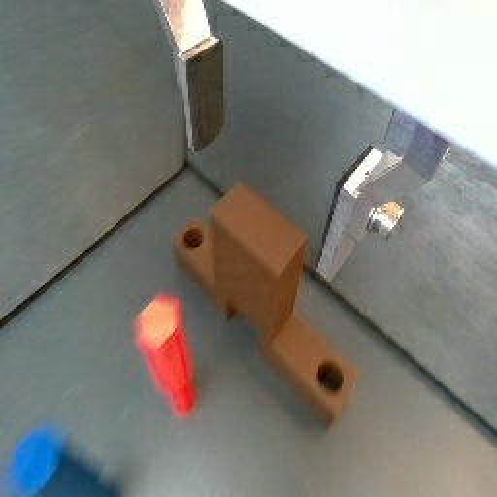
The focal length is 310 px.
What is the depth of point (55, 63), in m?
0.290
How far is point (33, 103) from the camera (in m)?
0.280
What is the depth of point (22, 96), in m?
0.275
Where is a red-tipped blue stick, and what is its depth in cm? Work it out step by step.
Position in the image: (167, 354)
Edge pixels: (144, 360), (186, 352)
Span in pixels = √((186 − 144)² + (360 − 352)²) = 43 px
Physical span ≈ 2.4 cm
Distance from the camera = focal length × physical span / span in pixels = 310 × 2.4 / 43 = 17.3 cm
